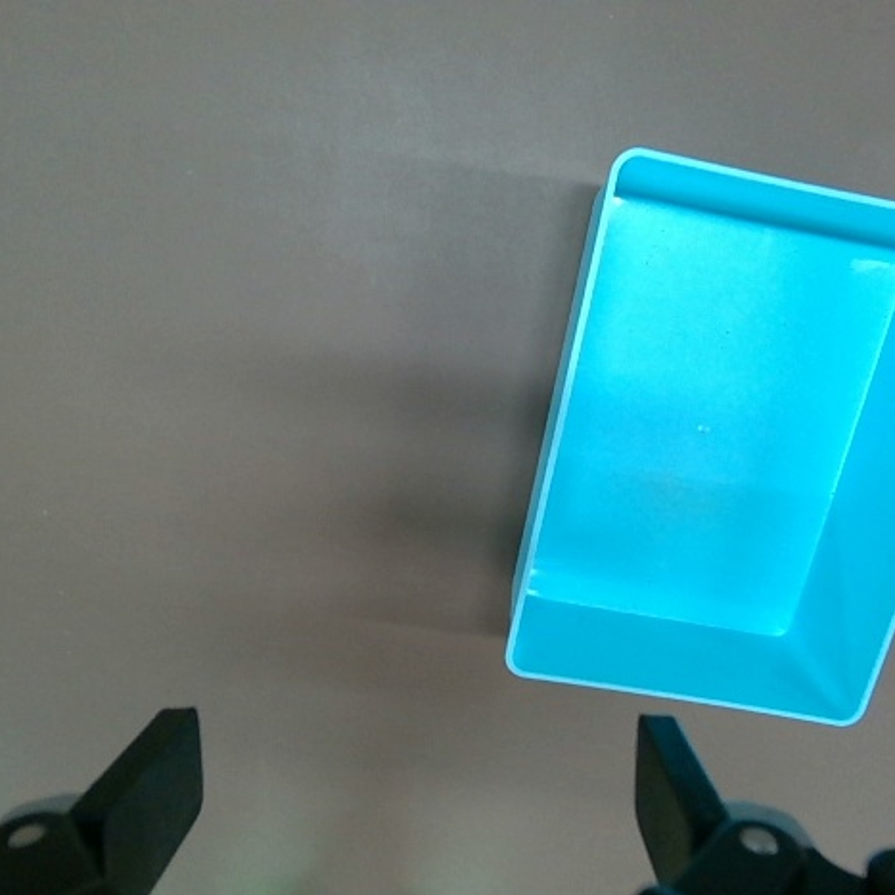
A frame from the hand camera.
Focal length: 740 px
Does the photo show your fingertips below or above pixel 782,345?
Below.

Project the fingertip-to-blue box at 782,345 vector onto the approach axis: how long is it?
About 36.0 cm.

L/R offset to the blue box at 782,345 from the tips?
Right 22.8 cm.

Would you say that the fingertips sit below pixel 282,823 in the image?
No.

